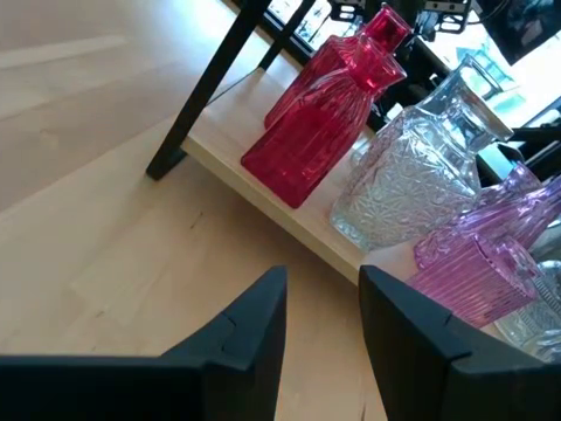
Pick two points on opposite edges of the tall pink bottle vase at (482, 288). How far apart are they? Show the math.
Actual span ≈ 6.2 cm
Edges: (453, 249), (503, 315)
Apparent span = √((503 - 453)² + (315 - 249)²) = 83 px
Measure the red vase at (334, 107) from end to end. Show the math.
Actual span ≈ 11.1 cm
Edges: (267, 185), (382, 53)
Apparent span = √((382 - 267)² + (185 - 53)²) = 175 px
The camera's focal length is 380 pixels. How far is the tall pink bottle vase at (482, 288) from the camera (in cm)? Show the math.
Depth = focal length × actual span / apparent span = 380 × 6.2 / 83 = 28.4 cm
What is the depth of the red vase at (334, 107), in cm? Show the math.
Depth = focal length × actual span / apparent span = 380 × 11.1 / 175 = 24.1 cm
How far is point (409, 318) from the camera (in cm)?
7.2
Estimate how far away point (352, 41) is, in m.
0.27
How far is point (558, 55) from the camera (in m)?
3.04
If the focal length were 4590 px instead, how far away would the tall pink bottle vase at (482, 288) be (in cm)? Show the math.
Depth = focal length × actual span / apparent span = 4590 × 6.2 / 83 = 342.9 cm
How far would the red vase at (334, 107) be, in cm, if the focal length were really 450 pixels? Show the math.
Depth = focal length × actual span / apparent span = 450 × 11.1 / 175 = 28.5 cm
